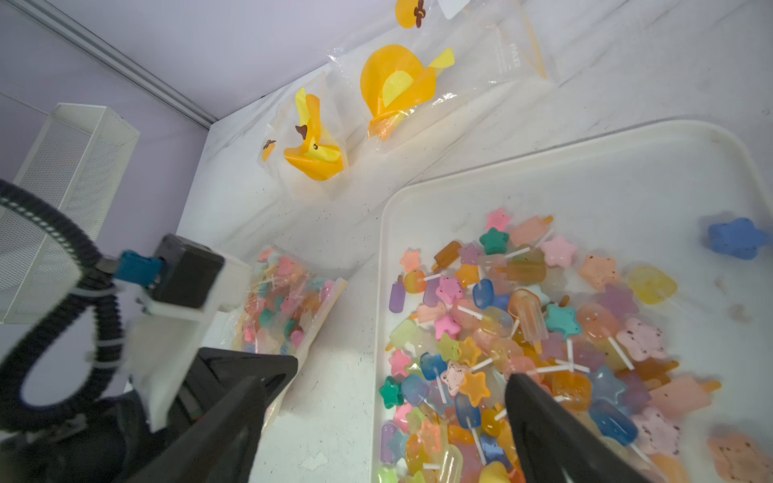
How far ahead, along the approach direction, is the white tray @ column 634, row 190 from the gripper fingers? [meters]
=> Something like 0.133 m.
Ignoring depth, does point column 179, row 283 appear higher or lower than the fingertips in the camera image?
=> In the camera image, point column 179, row 283 appears higher than the fingertips.
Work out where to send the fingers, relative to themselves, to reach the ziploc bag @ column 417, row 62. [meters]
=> You'd move 0.039 m to the right, 0.114 m up and 0.294 m forward.
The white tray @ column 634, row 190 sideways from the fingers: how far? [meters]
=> I'd say 0.188 m to the right.
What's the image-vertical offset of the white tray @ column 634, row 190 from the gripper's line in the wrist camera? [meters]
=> About 0.026 m up.
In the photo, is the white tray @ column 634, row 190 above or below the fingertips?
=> In the photo, the white tray @ column 634, row 190 is above the fingertips.
